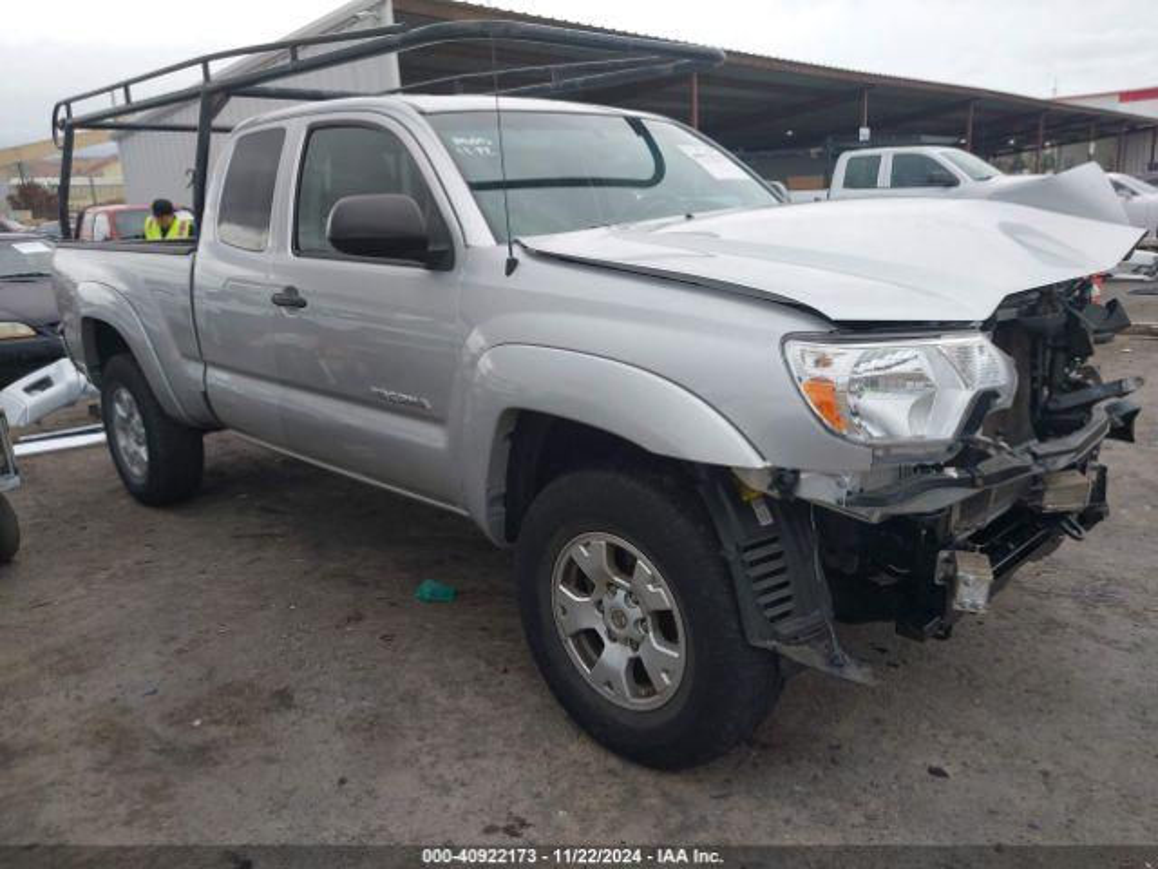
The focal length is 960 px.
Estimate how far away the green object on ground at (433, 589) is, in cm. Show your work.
Edges: (415, 592), (456, 592)
Actual size ≈ 17.3 cm
Size in pixels = 456 − 415 = 41 px
Depth = focal length × actual size / size in pixels = 960 × 17.3 / 41 = 405.1 cm
